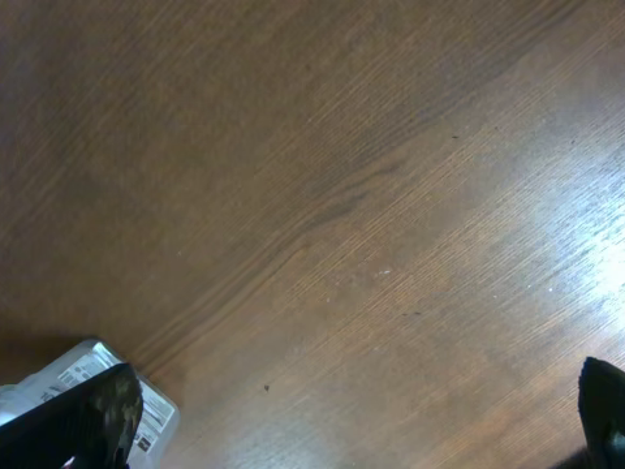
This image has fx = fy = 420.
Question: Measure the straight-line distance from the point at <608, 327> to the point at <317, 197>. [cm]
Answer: About 27 centimetres.

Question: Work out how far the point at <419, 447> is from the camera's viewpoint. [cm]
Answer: About 39 centimetres.

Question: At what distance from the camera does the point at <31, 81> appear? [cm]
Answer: About 34 centimetres.

